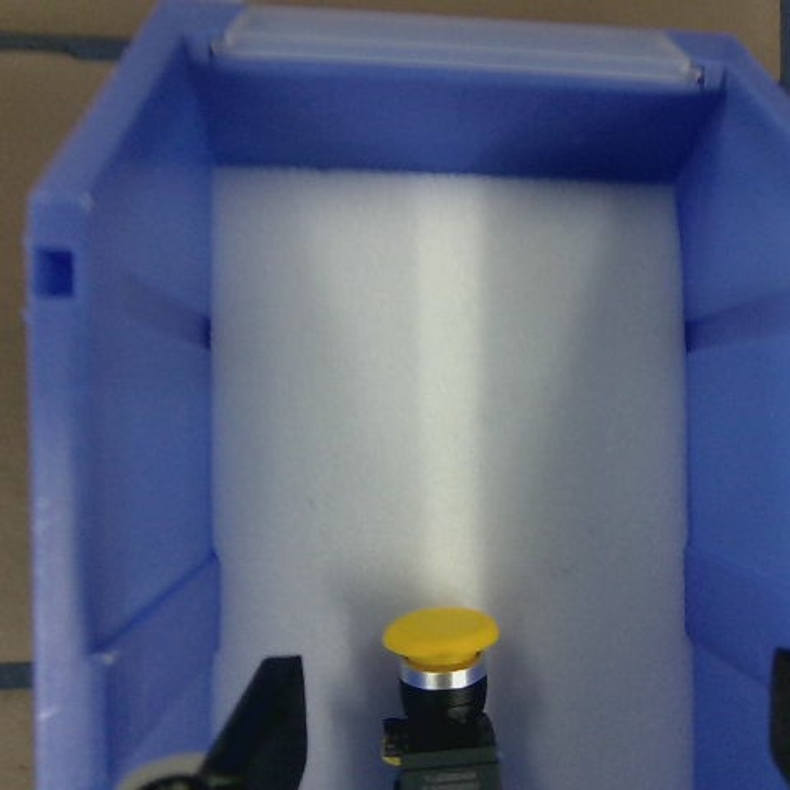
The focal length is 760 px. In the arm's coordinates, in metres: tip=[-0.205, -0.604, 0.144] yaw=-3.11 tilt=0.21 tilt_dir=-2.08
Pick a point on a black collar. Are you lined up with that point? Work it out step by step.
Black collar: at (443, 698)
Spot straight below the gripper: (474, 580)
Error right in the image ≈ -0.014 m
Error up in the image ≈ -0.033 m
Image right, in the arm's axes = (cos(yaw), sin(yaw)) = (cos(-3.11), sin(-3.11)) = (-1.000, -0.032)
Image up, in the arm's axes = (-sin(yaw), cos(yaw)) = (0.032, -1.000)
Move = error right × image right + error up × image up = -0.014 × (-1.000, -0.032) + (-0.033) × (0.032, -1.000) = (0.013, 0.033) m
Target = tip + move = (-0.205, -0.604) + (0.013, 0.033) = (-0.192, -0.571) m
Length of the move = √(0.013² + 0.033²) = 0.035 m
Lined up (within 0.02 m)? 0.035 ≥ 0.02, so no
